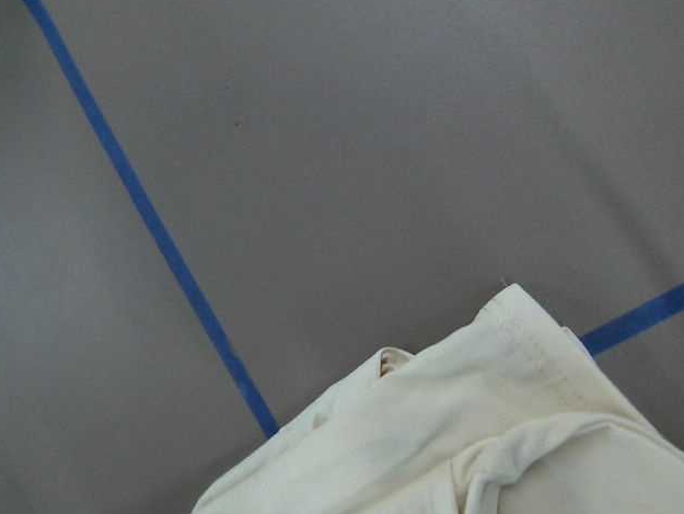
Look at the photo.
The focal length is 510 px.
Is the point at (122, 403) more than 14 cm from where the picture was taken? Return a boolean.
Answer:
true
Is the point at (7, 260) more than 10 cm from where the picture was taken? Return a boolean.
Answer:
true
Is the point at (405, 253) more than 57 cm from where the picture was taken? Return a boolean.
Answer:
false
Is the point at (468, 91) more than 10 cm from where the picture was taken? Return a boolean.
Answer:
true
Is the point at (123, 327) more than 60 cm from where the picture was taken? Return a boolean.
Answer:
false
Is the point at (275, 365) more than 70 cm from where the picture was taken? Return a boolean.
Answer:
false
